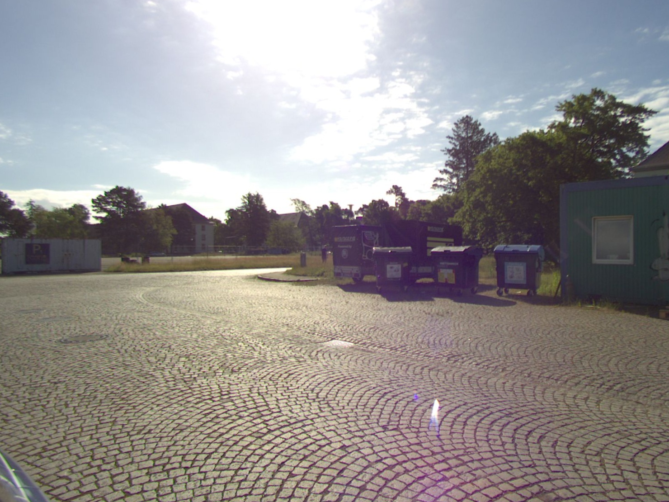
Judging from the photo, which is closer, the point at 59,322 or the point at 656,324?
the point at 656,324

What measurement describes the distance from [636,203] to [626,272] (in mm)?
1631

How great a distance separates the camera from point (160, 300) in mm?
14781

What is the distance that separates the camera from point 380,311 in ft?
36.4

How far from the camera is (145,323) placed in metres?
9.77

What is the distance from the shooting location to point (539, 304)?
11224 mm

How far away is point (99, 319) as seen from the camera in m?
10.6

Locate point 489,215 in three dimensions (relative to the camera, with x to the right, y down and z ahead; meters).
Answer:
(11.40, -2.49, 32.24)

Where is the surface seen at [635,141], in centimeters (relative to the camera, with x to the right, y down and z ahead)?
(2076, -731, 2955)

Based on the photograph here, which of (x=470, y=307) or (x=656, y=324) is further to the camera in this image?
(x=470, y=307)

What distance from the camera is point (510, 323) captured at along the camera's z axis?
347 inches

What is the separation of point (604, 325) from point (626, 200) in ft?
12.7

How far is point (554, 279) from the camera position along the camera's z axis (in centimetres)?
1513

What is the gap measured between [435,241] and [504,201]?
16310 millimetres

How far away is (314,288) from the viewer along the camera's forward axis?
17.9 m

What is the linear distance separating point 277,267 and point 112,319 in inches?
1363

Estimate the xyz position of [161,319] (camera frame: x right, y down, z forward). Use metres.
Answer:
(-3.98, 1.53, 10.78)

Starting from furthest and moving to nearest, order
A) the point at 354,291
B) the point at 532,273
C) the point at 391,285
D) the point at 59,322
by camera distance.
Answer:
the point at 354,291, the point at 391,285, the point at 532,273, the point at 59,322

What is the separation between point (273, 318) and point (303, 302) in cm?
276

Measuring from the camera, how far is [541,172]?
29892 mm

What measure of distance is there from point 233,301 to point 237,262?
34668 mm

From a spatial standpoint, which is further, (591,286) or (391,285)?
(391,285)

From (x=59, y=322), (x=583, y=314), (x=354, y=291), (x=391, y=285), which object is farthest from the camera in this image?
(x=354, y=291)
